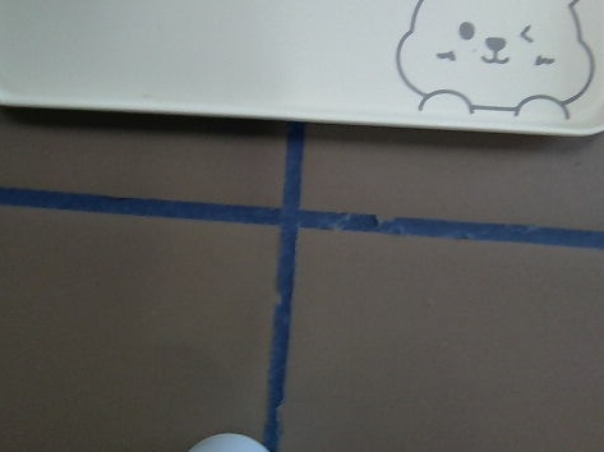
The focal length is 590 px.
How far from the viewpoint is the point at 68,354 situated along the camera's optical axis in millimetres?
320

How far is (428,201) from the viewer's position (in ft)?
1.10

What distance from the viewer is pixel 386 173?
0.33 m

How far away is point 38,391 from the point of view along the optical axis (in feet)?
1.04

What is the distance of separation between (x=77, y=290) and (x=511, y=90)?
269mm

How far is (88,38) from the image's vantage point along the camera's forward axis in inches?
12.89

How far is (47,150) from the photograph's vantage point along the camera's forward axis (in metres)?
0.33

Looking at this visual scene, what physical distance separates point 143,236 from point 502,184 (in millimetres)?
203

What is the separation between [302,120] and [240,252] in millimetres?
81

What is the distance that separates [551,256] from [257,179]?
0.555 ft

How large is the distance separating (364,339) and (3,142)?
0.753 feet

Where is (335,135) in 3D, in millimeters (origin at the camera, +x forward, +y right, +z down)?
(333, 19, -51)

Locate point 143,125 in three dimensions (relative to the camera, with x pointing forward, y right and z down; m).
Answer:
(0.328, -0.090, -0.057)

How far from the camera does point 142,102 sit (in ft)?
1.06

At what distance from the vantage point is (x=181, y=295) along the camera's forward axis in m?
0.33

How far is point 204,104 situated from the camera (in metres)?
0.33

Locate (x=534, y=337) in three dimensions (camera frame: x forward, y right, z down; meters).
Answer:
(0.334, 0.127, 0.061)

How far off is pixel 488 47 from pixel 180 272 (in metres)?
0.22
